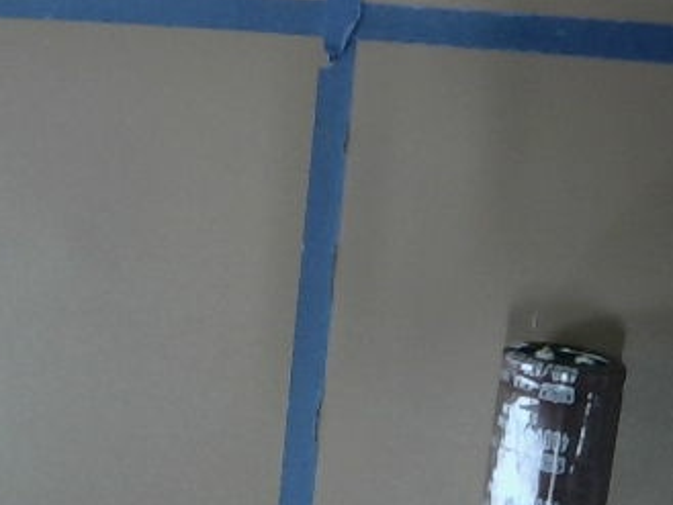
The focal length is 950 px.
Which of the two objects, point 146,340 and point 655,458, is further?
point 146,340

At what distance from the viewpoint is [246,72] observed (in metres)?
0.259

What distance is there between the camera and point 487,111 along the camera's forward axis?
0.242 m

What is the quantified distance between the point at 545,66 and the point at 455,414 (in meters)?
0.094

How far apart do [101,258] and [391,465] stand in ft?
0.332

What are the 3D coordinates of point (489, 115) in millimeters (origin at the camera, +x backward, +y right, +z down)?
(-242, 40, -36)

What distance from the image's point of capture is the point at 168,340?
0.273m

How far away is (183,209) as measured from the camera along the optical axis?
268 mm

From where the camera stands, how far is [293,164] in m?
0.258

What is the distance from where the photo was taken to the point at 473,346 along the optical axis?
0.818ft

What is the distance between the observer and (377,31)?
0.248m

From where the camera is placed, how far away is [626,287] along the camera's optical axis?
0.776 ft

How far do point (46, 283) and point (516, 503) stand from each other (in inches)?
5.87

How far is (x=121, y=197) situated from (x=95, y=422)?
0.218ft

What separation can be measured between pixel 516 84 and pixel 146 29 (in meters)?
0.104

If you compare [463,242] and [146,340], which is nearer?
[463,242]

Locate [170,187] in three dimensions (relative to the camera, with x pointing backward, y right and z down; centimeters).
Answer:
(-26.8, -4.6, -1.8)

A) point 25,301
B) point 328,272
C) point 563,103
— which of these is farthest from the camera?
point 25,301

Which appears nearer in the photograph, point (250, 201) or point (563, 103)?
point (563, 103)

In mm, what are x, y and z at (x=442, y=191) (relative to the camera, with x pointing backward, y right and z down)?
(-247, 28, -16)

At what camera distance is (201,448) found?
27.3cm

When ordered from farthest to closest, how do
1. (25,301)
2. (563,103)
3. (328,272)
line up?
(25,301)
(328,272)
(563,103)

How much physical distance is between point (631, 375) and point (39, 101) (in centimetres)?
18.1
